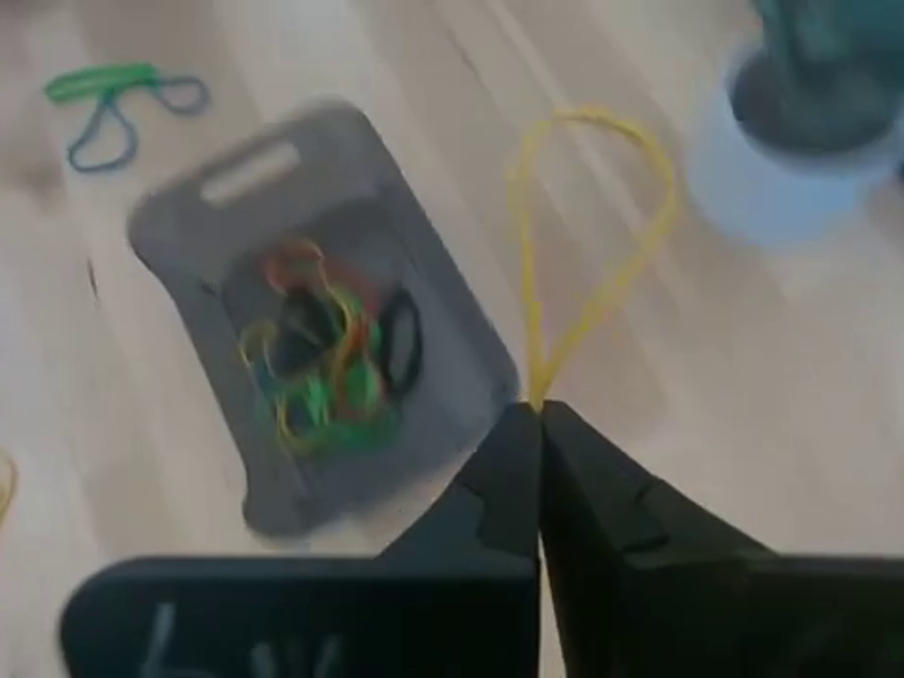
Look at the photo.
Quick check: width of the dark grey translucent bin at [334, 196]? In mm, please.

Approx. 163 mm

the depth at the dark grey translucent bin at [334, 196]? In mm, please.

Approx. 376 mm

